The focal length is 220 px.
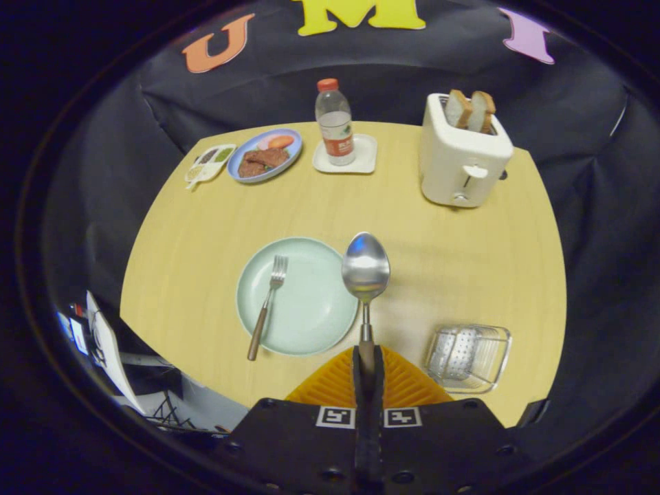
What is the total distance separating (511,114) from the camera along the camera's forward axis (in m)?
0.371

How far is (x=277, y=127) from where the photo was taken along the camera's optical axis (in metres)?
0.581

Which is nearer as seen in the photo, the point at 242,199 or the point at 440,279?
the point at 440,279

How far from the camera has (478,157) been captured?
0.234m

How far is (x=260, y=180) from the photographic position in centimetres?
47.0

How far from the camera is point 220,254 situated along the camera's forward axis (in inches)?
16.68

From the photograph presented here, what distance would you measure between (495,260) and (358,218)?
0.268 m

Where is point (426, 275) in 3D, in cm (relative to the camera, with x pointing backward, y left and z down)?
(-33.0, -15.4, 5.2)

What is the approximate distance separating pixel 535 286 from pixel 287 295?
1.487ft

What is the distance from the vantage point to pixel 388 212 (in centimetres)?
39.3

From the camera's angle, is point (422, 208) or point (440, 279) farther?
point (422, 208)

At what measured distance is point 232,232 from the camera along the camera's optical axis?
1.449 feet

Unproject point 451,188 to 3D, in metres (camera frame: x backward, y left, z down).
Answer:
(-0.316, -0.196, -0.115)

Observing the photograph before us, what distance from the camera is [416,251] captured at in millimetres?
351

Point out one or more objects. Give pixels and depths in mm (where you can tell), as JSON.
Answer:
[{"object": "small sauce tray", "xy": [209, 163], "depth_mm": 546}, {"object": "wire cutlery holder", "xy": [468, 355]}, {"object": "pale green plate", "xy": [311, 323], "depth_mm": 328}, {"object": "water bottle", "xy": [335, 122]}, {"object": "spoon", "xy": [366, 269]}, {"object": "wooden table", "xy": [463, 261], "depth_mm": 326}]

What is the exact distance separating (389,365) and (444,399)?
1.74 inches

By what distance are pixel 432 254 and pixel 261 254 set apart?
29.2 cm

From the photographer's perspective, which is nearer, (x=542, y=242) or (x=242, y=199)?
(x=542, y=242)
